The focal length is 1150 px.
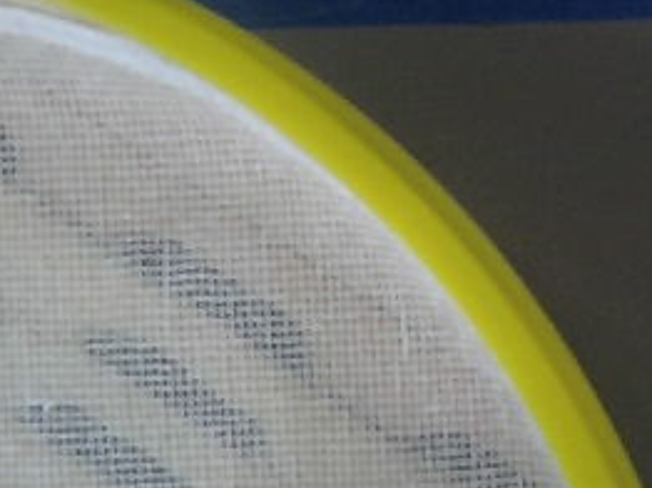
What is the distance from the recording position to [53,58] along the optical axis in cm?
16.2

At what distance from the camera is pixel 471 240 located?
4.97 inches

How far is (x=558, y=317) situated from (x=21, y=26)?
128mm

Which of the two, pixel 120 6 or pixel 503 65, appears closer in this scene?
pixel 120 6

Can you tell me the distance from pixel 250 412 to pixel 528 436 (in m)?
0.039

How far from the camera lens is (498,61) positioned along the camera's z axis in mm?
245

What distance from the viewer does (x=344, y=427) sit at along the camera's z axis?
0.158 meters

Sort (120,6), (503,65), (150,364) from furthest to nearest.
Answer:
(503,65) → (150,364) → (120,6)

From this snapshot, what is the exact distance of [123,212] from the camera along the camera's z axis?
0.164 metres

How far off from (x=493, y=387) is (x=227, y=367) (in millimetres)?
37

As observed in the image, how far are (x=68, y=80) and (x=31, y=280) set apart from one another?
0.028m

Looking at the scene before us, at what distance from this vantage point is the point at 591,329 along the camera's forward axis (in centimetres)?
23.8

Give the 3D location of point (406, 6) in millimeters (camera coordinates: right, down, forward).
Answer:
(17, -50, 248)

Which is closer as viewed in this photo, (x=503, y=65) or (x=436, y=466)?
(x=436, y=466)

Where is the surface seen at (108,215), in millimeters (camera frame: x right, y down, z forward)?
(-30, -4, 165)

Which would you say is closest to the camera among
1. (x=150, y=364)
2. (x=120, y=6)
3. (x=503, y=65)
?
(x=120, y=6)

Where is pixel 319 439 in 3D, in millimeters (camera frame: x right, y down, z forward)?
(-1, 27, 159)

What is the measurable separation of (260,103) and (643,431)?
13.9cm

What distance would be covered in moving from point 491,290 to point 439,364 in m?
0.033

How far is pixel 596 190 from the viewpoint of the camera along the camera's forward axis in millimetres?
240

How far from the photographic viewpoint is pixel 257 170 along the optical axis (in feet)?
0.521

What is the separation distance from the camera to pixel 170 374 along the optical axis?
16.2 centimetres
